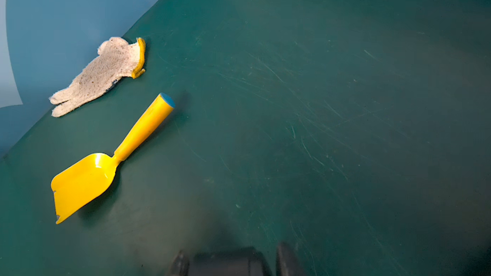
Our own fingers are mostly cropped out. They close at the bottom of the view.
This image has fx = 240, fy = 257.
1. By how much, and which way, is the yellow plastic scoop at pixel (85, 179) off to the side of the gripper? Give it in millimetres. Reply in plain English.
It comes to 183 millimeters left.
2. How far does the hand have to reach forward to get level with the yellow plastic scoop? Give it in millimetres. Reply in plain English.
191 millimeters from the fingertips.
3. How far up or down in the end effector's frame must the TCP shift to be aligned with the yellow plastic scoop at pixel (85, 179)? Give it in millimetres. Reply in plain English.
You'd move 117 millimeters down.
